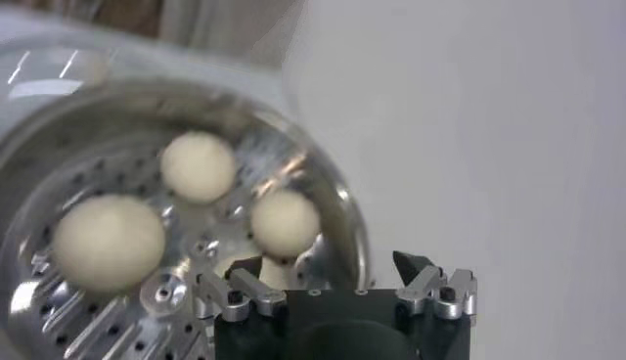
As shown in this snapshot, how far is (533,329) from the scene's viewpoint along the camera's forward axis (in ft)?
1.19

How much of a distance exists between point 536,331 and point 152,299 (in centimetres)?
40.2

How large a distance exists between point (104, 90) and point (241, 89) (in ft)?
1.56

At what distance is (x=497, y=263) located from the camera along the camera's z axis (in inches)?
15.63

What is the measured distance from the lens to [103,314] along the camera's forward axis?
239 mm

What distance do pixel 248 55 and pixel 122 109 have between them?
77.3cm

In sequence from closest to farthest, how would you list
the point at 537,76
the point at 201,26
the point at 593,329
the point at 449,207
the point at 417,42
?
the point at 593,329 < the point at 537,76 < the point at 449,207 < the point at 417,42 < the point at 201,26

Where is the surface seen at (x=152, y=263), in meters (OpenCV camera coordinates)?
(-0.133, 0.063, 0.260)

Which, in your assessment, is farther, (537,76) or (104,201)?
(537,76)

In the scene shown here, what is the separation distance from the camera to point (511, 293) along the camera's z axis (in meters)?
0.38

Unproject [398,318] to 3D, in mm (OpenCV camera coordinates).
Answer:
(38, 61, 147)

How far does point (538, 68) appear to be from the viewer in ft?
1.21

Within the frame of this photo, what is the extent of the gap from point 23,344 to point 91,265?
5.7 cm

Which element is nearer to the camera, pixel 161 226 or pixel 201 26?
pixel 161 226

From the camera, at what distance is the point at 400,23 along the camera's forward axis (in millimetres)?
530

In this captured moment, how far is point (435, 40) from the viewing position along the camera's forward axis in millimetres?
477

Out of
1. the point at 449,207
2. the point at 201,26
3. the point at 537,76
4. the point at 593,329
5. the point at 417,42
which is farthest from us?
the point at 201,26

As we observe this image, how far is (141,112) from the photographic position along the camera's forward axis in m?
0.32

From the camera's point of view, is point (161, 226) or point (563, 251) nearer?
point (161, 226)

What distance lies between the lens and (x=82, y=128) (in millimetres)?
288

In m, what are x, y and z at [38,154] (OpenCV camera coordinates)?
(-0.227, -0.026, 0.262)

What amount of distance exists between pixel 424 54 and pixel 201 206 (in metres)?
0.40

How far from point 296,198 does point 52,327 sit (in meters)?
0.22
